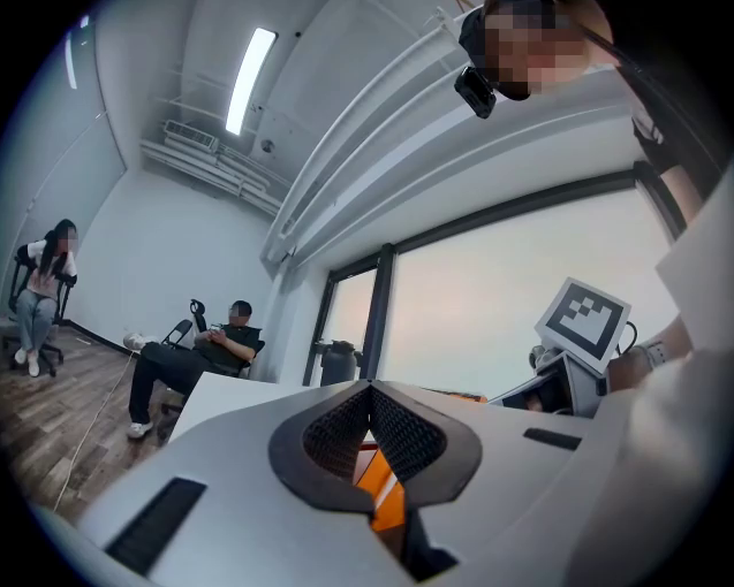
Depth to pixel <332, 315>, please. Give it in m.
Roughly 1.84 meters
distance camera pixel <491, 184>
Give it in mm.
Roughly 671 millimeters
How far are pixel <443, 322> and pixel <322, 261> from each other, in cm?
Roughly 143 centimeters
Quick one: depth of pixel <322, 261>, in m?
Roughly 1.88 meters
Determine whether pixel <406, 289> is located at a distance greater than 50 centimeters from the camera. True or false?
True
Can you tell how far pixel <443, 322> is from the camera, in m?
Roughly 0.93 meters
